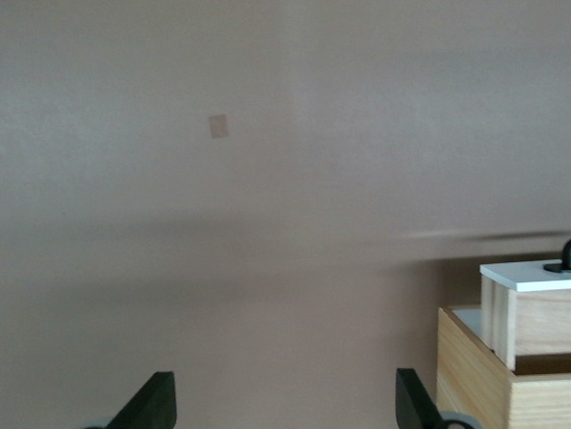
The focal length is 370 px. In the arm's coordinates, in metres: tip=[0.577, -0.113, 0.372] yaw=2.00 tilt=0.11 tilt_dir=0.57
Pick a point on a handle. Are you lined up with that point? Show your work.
Handle: pixel (568, 264)
Spot straight below the gripper: (299, 226)
Error right in the image ≈ 0.285 m
Error up in the image ≈ -0.018 m
Image right, in the arm's axes = (cos(yaw), sin(yaw)) = (cos(2.00), sin(2.00)) = (-0.416, 0.909)
Image up, in the arm's axes = (-sin(yaw), cos(yaw)) = (-0.909, -0.416)
Move = error right × image right + error up × image up = 0.285 × (-0.416, 0.909) + (-0.018) × (-0.909, -0.416) = (-0.102, 0.267) m
Target = tip + move = (0.577, -0.113) + (-0.102, 0.267) = (0.475, 0.154) m
Length of the move = √((-0.102)² + 0.267²) = 0.286 m
Lined up (within 0.02 m)? 0.286 ≥ 0.02, so no
